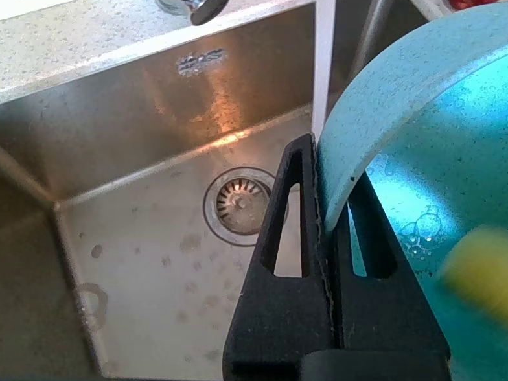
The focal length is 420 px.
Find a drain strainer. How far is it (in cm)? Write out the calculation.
Position in the image: (235, 203)
Edge pixels: (224, 240), (246, 167)
Apparent size = sqrt((246 - 224)^2 + (240 - 167)^2) = 76 px
True size: about 10.8 cm
Depth = focal length * true size / apparent size = 420 * 10.8 / 76 = 59.7 cm
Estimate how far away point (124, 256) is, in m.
0.54
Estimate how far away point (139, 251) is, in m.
0.55
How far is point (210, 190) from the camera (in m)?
0.59
